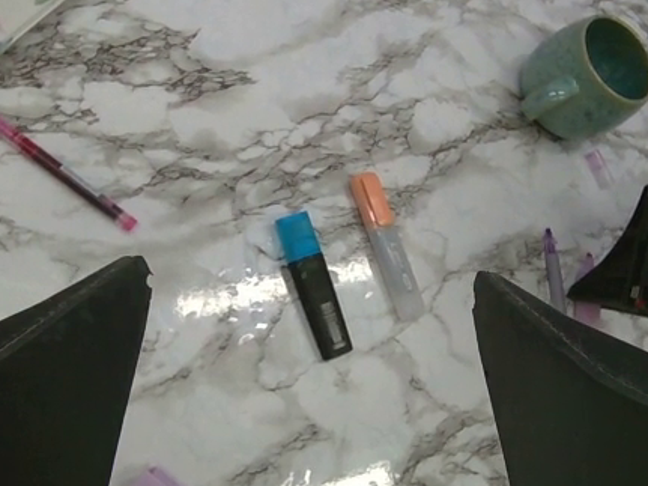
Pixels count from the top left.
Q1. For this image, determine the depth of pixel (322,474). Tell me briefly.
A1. Somewhere near 40 cm.

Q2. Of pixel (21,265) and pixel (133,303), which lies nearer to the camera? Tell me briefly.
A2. Pixel (133,303).

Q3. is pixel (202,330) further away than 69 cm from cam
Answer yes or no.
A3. no

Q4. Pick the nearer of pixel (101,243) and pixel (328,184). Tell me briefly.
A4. The nearer one is pixel (101,243).

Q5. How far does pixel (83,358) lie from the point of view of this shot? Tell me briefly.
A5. Close to 12 cm.

